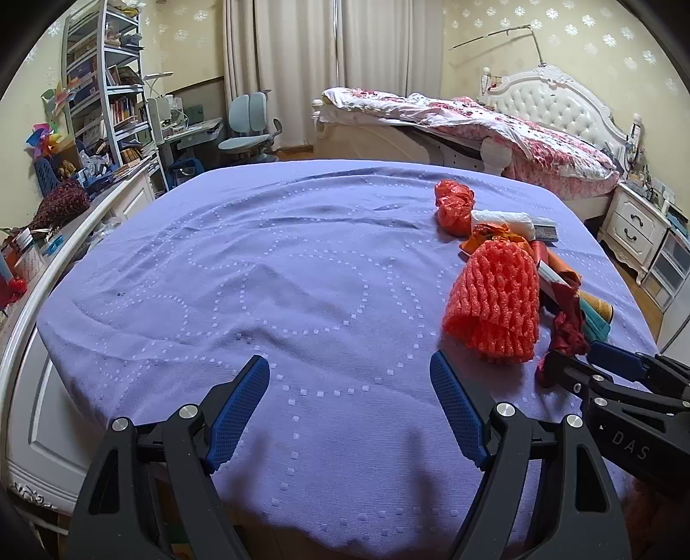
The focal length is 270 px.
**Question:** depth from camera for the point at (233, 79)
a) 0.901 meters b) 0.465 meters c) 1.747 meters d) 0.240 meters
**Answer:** c) 1.747 meters

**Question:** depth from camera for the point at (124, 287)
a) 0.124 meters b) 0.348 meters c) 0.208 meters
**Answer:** c) 0.208 meters

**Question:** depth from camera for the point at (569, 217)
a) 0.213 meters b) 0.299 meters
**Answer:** b) 0.299 meters

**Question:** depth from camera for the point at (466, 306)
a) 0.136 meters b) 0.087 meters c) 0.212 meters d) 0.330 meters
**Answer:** a) 0.136 meters

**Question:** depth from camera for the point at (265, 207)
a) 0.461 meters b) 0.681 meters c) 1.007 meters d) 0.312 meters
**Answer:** d) 0.312 meters

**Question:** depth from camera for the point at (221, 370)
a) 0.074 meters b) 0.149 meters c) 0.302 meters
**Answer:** b) 0.149 meters

